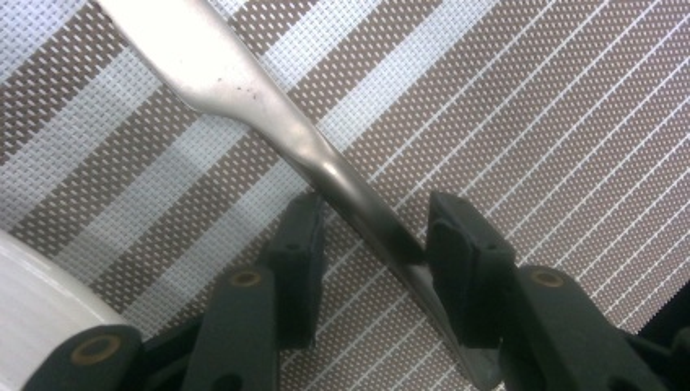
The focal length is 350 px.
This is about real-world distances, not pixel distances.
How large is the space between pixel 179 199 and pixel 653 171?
0.563 ft

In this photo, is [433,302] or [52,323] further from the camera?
[433,302]

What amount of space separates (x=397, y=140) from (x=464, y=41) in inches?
1.42

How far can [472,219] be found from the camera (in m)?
0.079

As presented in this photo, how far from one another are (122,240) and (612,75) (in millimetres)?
166

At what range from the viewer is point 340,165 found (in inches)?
4.10

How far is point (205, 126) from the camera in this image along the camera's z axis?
9.6 cm

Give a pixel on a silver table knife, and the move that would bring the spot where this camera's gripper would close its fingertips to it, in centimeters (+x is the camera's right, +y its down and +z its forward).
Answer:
[246,90], offset (-3.5, -3.6, -1.9)

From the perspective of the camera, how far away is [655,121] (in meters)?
0.131

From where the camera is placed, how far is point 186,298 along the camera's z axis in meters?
0.105

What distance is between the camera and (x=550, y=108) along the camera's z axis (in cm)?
12.0

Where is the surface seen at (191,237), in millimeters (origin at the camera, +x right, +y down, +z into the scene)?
(-44, 12, 102)

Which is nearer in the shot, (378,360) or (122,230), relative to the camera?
(122,230)

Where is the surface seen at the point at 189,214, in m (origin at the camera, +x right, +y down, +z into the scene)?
(-0.044, 0.005, 0.100)

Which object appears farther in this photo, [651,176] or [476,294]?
[651,176]

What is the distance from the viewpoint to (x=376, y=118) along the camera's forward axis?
0.106 m

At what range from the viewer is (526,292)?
6.3cm

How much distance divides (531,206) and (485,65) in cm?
5.3
